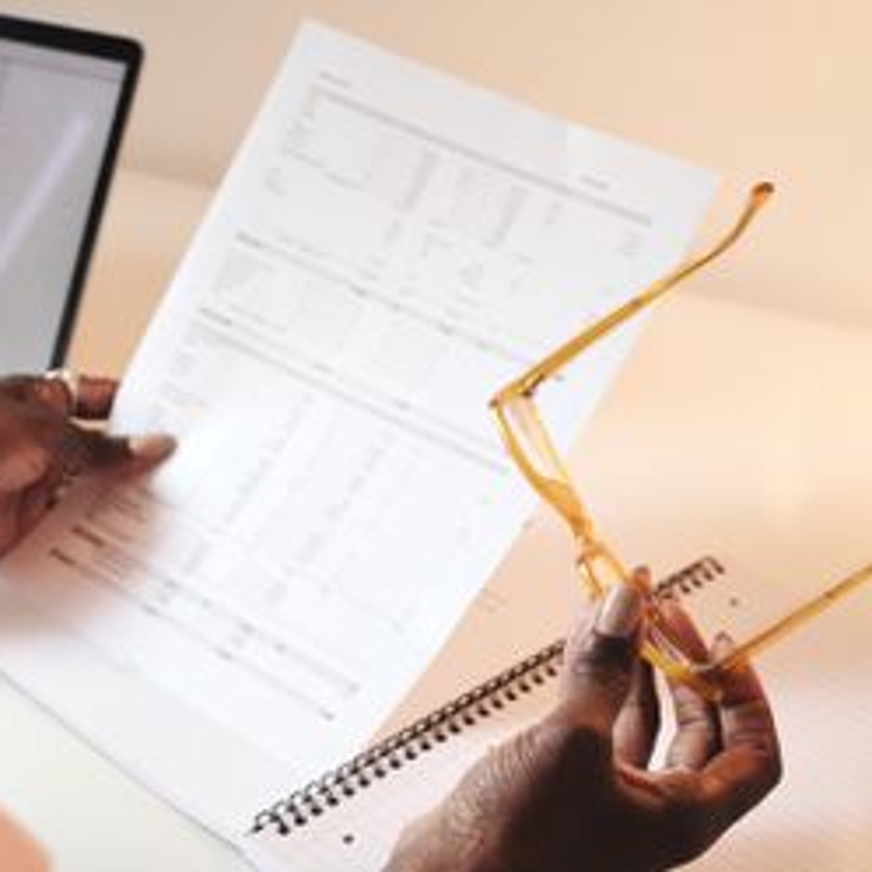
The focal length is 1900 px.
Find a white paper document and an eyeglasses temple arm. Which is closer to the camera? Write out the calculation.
White paper document: at (323, 425), depth ≈ 72.3 cm
Eyeglasses temple arm: at (863, 572), depth ≈ 60.5 cm
Compare the depths: 60.5 < 72.3
Answer: eyeglasses temple arm
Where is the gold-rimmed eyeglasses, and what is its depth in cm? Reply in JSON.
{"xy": [604, 558], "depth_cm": 65.1}
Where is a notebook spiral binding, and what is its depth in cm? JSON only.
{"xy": [446, 723], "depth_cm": 67.7}
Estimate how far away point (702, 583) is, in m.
0.772
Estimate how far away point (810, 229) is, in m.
1.039
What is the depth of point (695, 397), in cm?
94.8
